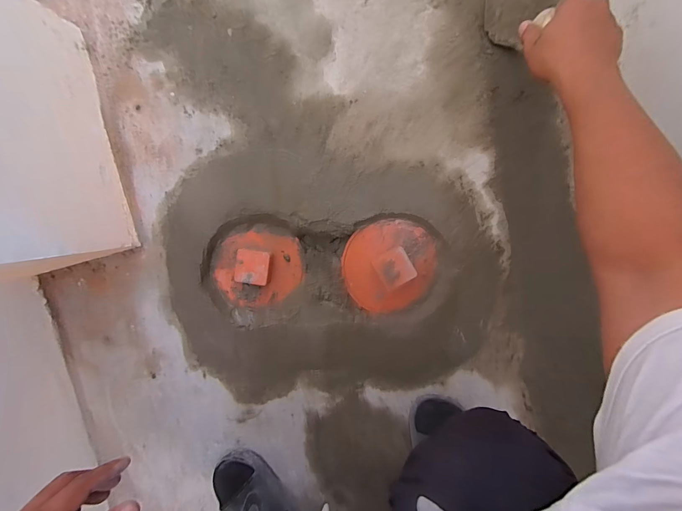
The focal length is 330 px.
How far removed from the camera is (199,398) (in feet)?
2.017

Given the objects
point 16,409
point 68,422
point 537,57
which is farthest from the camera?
point 68,422

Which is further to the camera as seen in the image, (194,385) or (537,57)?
(194,385)

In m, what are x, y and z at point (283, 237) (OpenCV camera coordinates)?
(-0.101, -0.031, 0.586)

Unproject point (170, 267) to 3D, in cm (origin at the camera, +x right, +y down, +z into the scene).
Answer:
(-30.1, 2.2, 58.8)

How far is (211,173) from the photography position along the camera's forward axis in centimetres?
56.2

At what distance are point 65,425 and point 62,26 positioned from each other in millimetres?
649

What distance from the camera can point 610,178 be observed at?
0.313 metres

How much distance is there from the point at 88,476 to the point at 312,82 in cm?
56.9

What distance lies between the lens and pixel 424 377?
1.927ft

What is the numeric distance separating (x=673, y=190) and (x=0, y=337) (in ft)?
2.577

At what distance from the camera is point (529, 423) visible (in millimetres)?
585

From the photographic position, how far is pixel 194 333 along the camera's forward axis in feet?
1.936

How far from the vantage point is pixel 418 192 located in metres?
0.549

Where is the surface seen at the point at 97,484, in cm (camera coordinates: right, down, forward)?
(-23.3, 21.9, 31.9)

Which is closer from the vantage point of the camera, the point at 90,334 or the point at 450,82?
the point at 450,82

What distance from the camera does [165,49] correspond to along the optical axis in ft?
1.781

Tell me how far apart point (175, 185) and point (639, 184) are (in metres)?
0.614

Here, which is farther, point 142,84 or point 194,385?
point 194,385

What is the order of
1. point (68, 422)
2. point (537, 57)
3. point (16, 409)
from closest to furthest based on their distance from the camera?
1. point (537, 57)
2. point (16, 409)
3. point (68, 422)

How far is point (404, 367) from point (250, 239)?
0.354 metres

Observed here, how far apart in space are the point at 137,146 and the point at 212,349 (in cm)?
37.0

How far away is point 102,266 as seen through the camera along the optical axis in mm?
595
